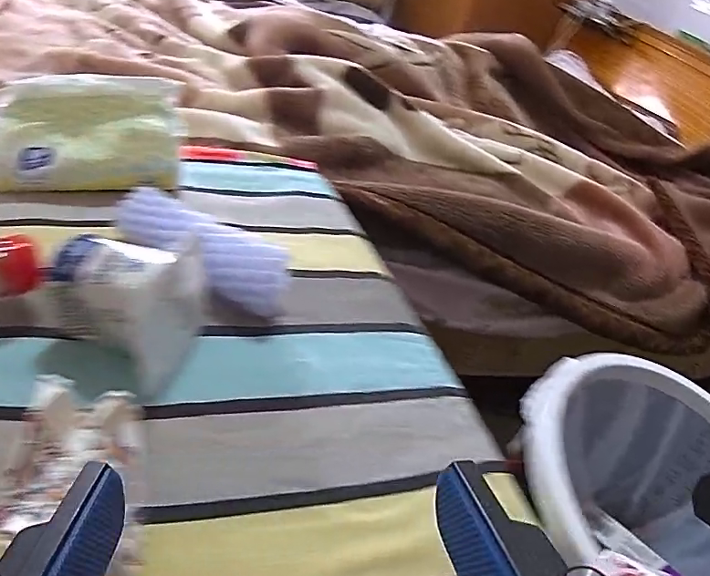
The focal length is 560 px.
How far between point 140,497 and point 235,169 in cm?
30.4

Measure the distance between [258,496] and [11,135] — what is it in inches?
11.27

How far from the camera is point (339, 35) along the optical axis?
879mm

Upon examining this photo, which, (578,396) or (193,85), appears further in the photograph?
(193,85)

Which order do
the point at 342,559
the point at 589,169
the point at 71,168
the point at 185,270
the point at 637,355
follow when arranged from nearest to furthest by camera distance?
1. the point at 342,559
2. the point at 185,270
3. the point at 71,168
4. the point at 637,355
5. the point at 589,169

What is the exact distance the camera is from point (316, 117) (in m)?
0.682

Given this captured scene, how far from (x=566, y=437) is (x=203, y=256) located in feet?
0.895

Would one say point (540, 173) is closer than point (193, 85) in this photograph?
No

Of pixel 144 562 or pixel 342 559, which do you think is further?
pixel 342 559

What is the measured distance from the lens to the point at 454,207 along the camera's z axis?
0.588 metres

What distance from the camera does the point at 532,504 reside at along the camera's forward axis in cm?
26.1

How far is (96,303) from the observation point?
0.217m

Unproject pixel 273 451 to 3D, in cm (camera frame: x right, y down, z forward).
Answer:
(-3.4, 7.0, 23.1)

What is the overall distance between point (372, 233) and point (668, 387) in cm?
31.6

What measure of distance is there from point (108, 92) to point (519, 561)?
383mm

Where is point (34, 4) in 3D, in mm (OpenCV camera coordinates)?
(-657, -626, 943)

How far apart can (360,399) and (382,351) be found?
0.141 feet

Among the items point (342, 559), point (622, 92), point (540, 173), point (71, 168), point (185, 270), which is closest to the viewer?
point (342, 559)

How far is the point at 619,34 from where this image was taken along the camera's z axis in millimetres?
1655

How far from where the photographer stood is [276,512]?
20.7 cm

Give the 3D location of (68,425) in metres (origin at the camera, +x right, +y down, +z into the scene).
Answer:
(-0.101, 0.048, 0.176)

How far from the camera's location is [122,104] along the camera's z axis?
358 millimetres

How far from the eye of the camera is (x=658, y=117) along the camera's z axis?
1.533 m
